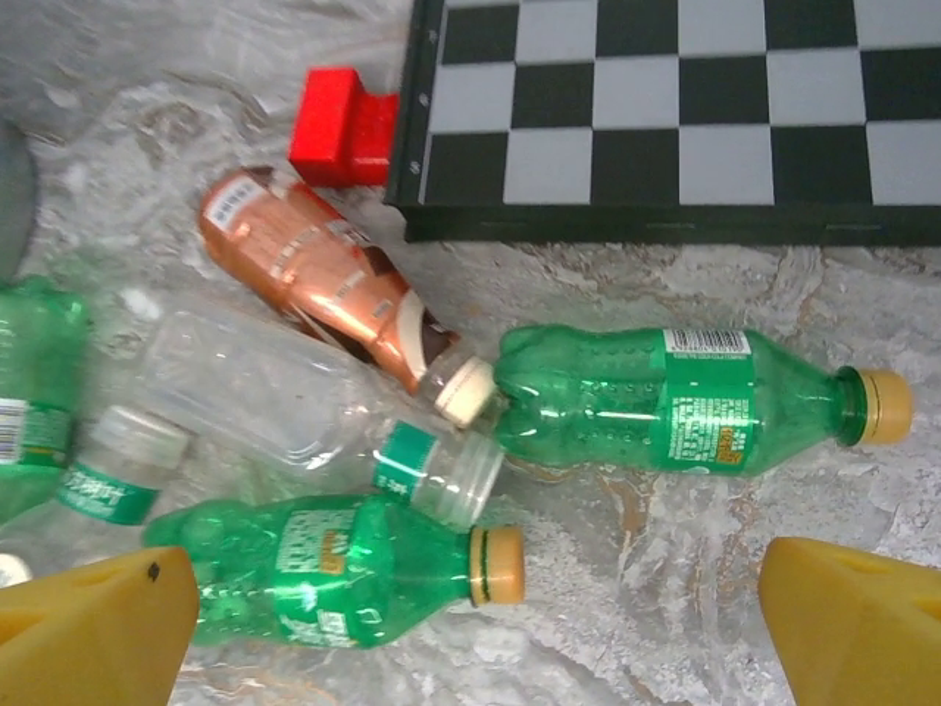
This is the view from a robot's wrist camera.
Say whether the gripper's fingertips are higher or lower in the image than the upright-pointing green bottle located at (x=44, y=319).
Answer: lower
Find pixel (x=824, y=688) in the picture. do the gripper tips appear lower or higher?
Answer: higher
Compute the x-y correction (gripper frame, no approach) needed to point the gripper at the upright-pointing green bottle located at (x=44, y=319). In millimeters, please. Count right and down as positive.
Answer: (-222, 38)
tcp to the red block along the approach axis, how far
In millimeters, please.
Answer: 261
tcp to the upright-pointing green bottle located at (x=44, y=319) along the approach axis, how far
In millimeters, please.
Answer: 206
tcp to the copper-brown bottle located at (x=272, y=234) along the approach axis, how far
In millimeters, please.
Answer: 191
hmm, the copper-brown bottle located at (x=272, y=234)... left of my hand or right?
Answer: left
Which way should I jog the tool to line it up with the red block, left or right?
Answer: left
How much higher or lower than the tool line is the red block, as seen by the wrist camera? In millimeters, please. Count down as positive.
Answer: -43
